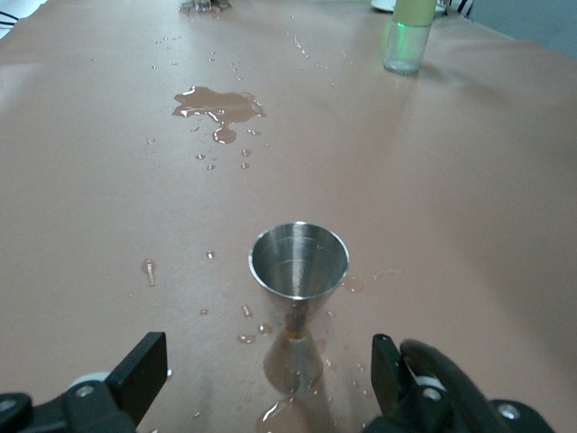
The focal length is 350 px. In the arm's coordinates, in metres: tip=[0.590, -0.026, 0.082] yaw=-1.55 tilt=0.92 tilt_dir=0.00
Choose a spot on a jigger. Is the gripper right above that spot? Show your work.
Jigger: at (298, 299)
Where the gripper would land: (274, 417)
Error right in the picture: about 0.014 m
Error up in the picture: about 0.015 m
Picture right, in the arm's axes = (cos(yaw), sin(yaw)) = (cos(-1.55), sin(-1.55)) = (0.021, -1.000)
Picture up, in the arm's axes = (-sin(yaw), cos(yaw)) = (1.000, 0.021)
Move = error right * picture right + error up * picture up = 0.014 * (0.021, -1.000) + 0.015 * (1.000, 0.021) = (0.015, -0.014) m
Target = tip + move = (0.590, -0.026) + (0.015, -0.014) = (0.605, -0.040) m
Length of the move = sqrt(0.015^2 + (-0.014)^2) = 0.021 m
Lined up (within 0.02 m)? 0.021 >= 0.02, so no
